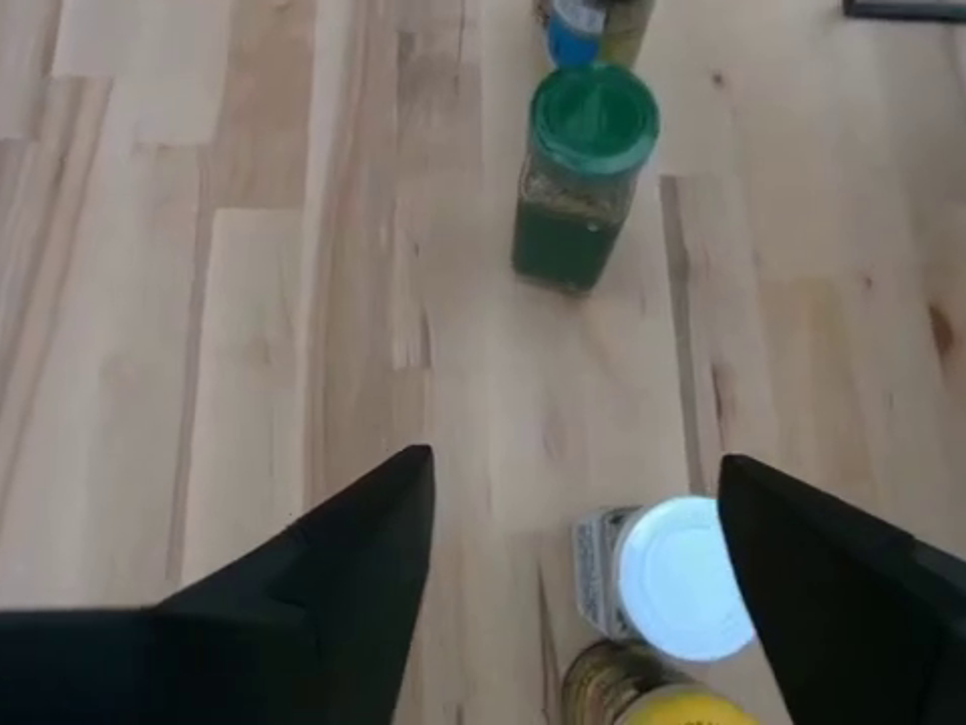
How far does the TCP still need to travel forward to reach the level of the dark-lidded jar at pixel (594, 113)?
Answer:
5.6 in.
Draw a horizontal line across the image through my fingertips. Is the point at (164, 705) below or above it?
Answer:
Below.
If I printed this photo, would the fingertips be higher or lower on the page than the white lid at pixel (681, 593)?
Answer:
Higher.
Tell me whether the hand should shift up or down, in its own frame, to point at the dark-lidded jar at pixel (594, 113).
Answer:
Up.
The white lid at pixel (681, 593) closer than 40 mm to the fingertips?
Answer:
Nope.
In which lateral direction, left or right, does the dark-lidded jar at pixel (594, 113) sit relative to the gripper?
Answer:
Right.
